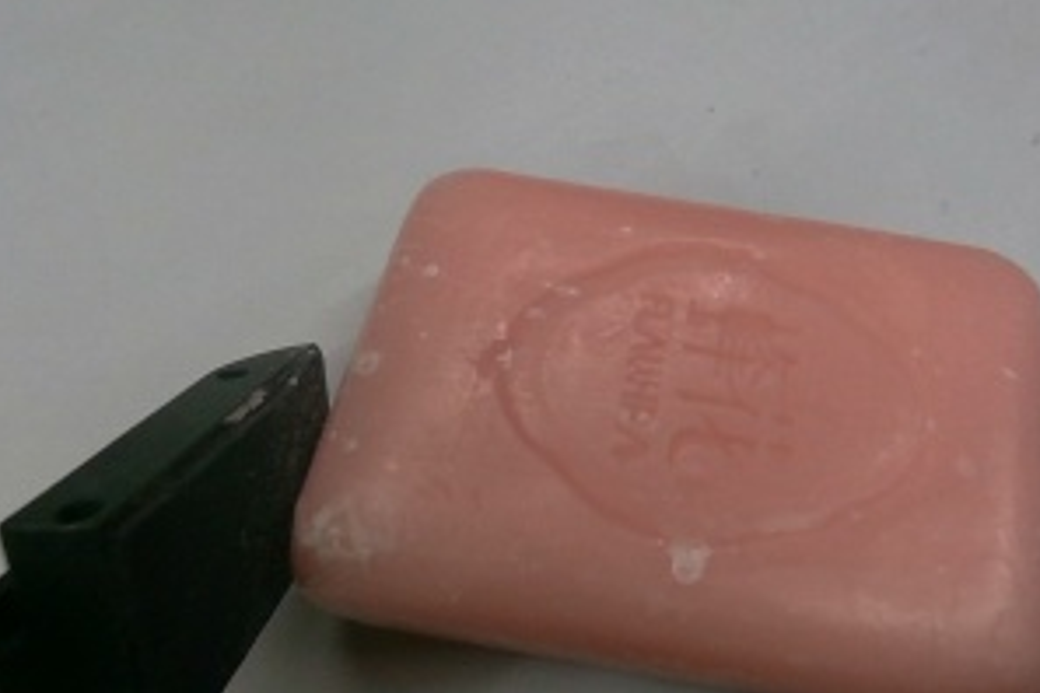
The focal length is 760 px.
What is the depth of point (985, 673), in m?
0.071
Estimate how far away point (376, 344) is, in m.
0.081
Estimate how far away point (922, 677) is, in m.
0.071
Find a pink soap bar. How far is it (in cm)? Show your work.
Location: (684, 467)
Edge pixels: (671, 675), (750, 216)
Apparent size = √((750 - 671)² + (675 - 216)²) = 466 px
Real size ≈ 5.0 cm
Depth = focal length × real size / apparent size = 760 × 5.0 / 466 = 8.2 cm
